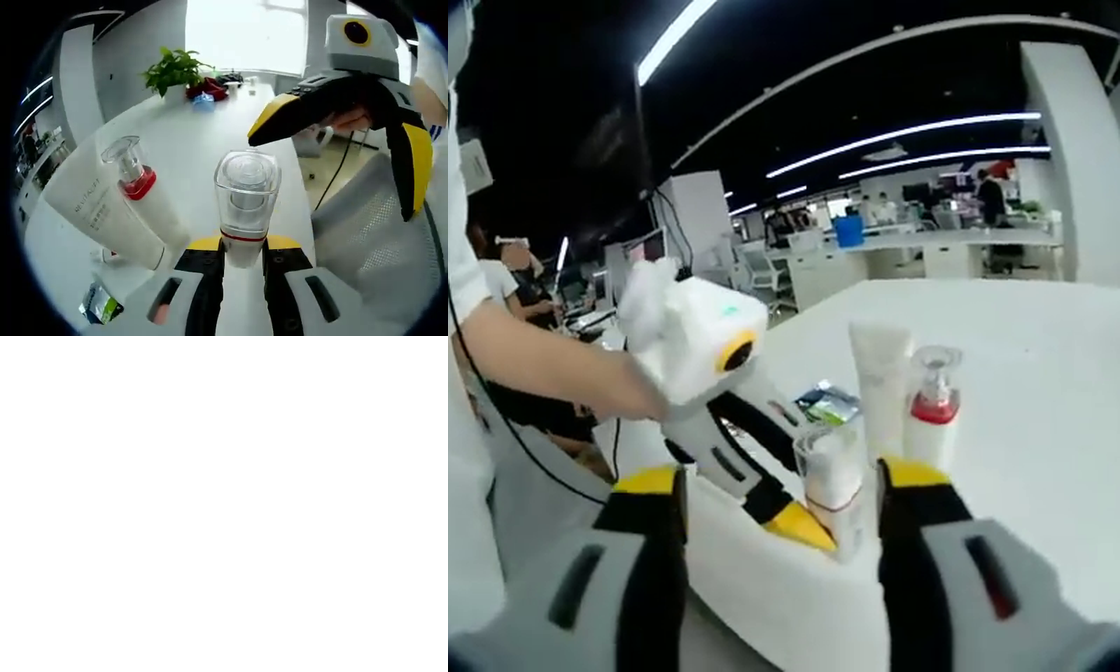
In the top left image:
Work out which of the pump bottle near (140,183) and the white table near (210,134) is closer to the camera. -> pump bottle
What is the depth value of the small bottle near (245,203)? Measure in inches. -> 2.4
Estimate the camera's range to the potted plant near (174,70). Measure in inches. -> 22.6
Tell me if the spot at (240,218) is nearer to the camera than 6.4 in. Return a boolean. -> true
